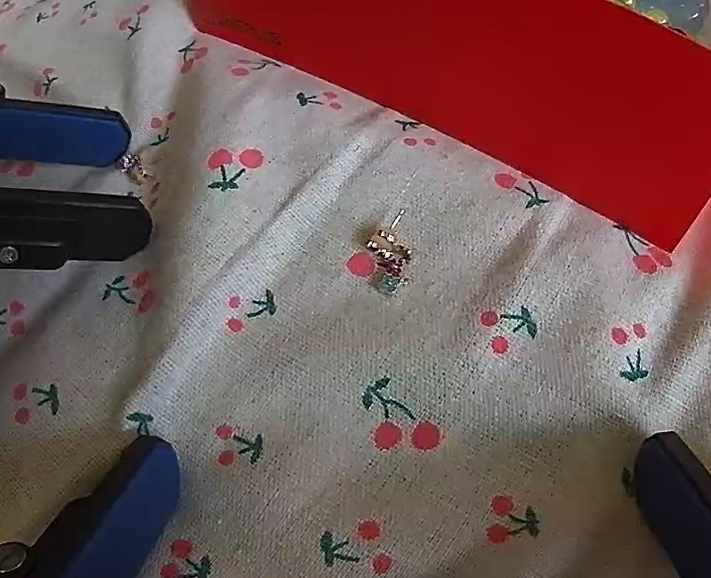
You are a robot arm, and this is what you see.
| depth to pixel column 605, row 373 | 4.3 inches |
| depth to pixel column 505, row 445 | 4.1 inches |
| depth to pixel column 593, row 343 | 4.4 inches |
